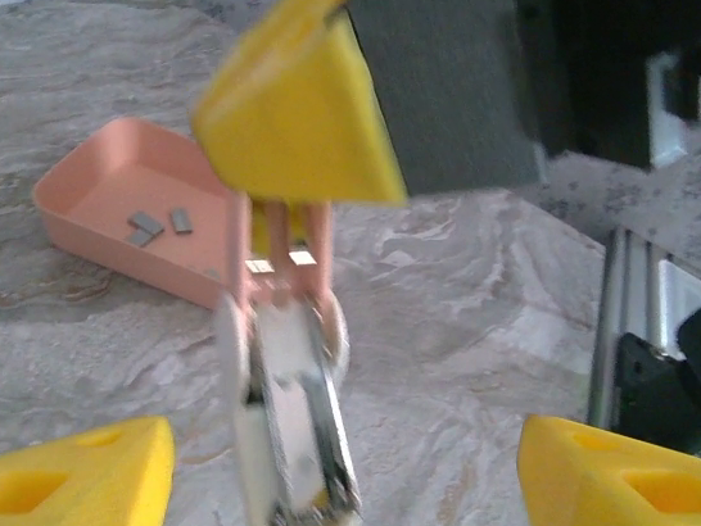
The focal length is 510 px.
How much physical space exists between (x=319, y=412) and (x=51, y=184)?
0.32m

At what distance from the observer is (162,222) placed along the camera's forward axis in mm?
406

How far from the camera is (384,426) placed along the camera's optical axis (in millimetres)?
356

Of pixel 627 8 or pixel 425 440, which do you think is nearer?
pixel 627 8

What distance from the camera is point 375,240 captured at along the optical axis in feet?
1.59

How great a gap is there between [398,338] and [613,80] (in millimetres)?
329

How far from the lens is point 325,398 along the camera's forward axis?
0.12 metres

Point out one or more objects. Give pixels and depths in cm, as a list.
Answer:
- stapler (293, 421): 11.9 cm
- salmon tray (89, 185): 39.9 cm
- aluminium rail (634, 320): 54.2 cm

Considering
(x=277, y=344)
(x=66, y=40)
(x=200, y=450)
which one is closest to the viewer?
(x=277, y=344)

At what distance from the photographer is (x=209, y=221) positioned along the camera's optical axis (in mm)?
426

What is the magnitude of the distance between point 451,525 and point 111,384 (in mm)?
233

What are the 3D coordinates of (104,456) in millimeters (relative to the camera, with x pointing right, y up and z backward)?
(-36, -28, -72)

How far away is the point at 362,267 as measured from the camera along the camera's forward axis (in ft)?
1.49

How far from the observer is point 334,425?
0.400ft

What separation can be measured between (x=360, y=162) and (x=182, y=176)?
0.38 meters

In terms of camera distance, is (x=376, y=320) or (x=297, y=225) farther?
(x=376, y=320)

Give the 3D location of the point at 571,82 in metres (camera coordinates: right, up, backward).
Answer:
(0.047, 0.038, -0.107)

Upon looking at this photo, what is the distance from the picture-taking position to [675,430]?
1.297 ft
